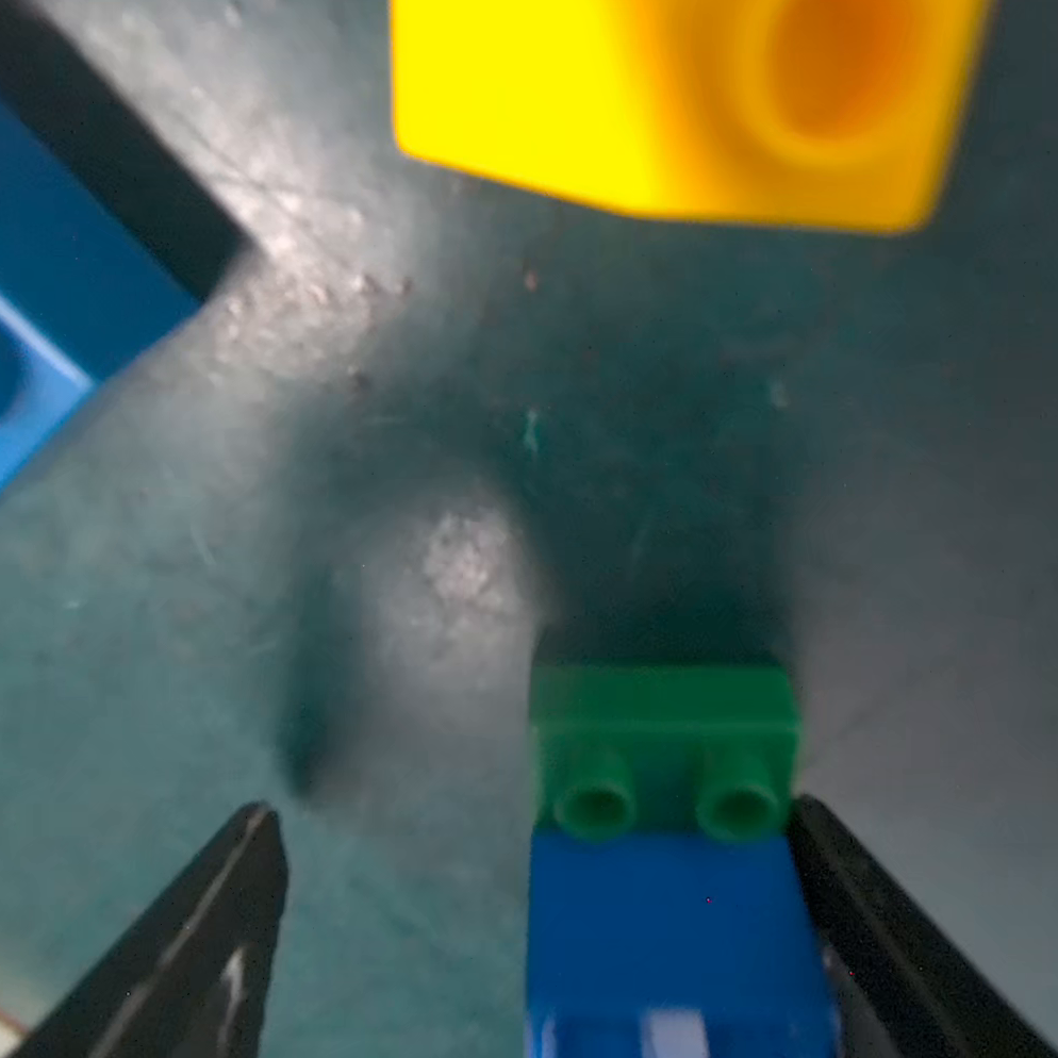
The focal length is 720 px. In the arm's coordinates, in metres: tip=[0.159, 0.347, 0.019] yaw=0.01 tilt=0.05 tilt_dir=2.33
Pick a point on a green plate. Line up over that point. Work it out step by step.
Green plate: at (663, 721)
Going straight down, the gripper lands at: (514, 794)
Offset right in the picture ~ 0.017 m
Offset up in the picture ~ 0.025 m
Picture right, in the arm's axes = (cos(yaw), sin(yaw)) = (cos(0.01), sin(0.01)) = (1.000, 0.010)
Picture up, in the arm's axes = (-sin(yaw), cos(yaw)) = (-0.010, 1.000)
Move = offset right * picture right + offset up * picture up = 0.017 * (1.000, 0.010) + 0.025 * (-0.010, 1.000) = (0.017, 0.025) m
Goal = tip + move = (0.159, 0.347) + (0.017, 0.025) = (0.176, 0.372) m
Distance to move = sqrt(0.017**2 + 0.025**2) = 0.030 m
Lined up already (within 0.02 m)? 0.030 >= 0.02, so no
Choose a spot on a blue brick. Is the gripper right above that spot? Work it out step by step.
Blue brick: at (676, 930)
Going straight down, the gripper lands at: (514, 794)
Offset right in the picture ~ 0.018 m
Offset up in the picture ~ 0.010 m (as if seen from straight overhead; perspective puts the point's pixel below the landing spot)
Picture right, in the arm's axes = (cos(yaw), sin(yaw)) = (cos(0.01), sin(0.01)) = (1.000, 0.010)
Picture up, in the arm's axes = (-sin(yaw), cos(yaw)) = (-0.010, 1.000)
Move = offset right * picture right + offset up * picture up = 0.018 * (1.000, 0.010) + 0.010 * (-0.010, 1.000) = (0.018, 0.010) m
Goal = tip + move = (0.159, 0.347) + (0.018, 0.010) = (0.177, 0.357) m
Distance to move = sqrt(0.018**2 + 0.010**2) = 0.021 m
Lined up (within 0.02 m)? 0.021 >= 0.02, so no
